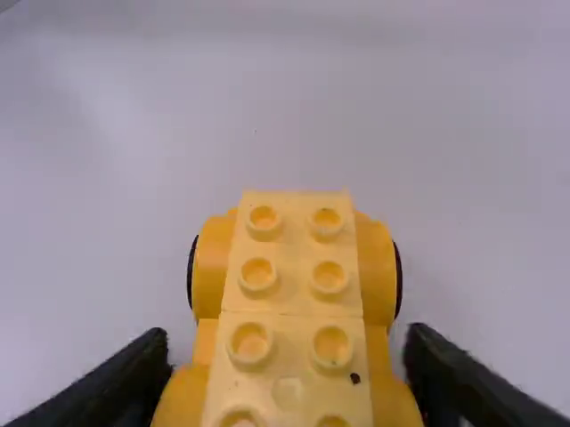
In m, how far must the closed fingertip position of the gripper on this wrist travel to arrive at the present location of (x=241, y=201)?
0.04

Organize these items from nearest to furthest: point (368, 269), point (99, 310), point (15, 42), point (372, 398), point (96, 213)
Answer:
point (372, 398) → point (368, 269) → point (99, 310) → point (96, 213) → point (15, 42)

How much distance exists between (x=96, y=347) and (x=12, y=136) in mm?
137

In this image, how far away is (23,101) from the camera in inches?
7.94

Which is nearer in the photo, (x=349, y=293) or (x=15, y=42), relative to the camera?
(x=349, y=293)

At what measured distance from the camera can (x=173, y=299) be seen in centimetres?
12.2

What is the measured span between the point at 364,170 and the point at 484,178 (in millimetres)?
54

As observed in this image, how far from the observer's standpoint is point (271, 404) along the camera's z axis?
6.2cm

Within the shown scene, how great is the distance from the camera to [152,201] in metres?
0.15

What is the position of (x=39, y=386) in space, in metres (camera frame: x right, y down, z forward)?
(-0.074, 0.051, 0.104)

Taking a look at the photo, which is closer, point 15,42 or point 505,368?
point 505,368

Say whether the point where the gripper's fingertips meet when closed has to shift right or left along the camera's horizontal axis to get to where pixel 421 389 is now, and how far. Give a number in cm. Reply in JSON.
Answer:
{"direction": "right", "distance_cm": 3.2}

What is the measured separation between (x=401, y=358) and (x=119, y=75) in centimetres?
22.5

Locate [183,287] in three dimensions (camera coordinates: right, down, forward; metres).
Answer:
(-0.036, 0.025, 0.124)

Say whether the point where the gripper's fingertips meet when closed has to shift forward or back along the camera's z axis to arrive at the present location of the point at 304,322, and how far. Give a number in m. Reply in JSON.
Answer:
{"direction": "back", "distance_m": 0.022}

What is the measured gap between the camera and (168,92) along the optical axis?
0.679 ft

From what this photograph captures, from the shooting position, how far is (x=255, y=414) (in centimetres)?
6.1

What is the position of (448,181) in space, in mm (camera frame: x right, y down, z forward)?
(73, -17, 157)

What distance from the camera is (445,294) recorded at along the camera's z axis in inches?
4.79

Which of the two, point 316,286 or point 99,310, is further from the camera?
point 99,310

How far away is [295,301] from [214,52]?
0.702 ft

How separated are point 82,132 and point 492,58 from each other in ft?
0.84

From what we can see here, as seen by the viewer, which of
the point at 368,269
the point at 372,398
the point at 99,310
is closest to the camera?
the point at 372,398

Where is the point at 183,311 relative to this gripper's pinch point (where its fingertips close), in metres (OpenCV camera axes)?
(-0.035, -0.003, 0.024)

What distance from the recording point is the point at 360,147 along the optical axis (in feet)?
0.57

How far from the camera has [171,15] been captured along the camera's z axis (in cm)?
27.9

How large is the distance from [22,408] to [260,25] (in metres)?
0.27
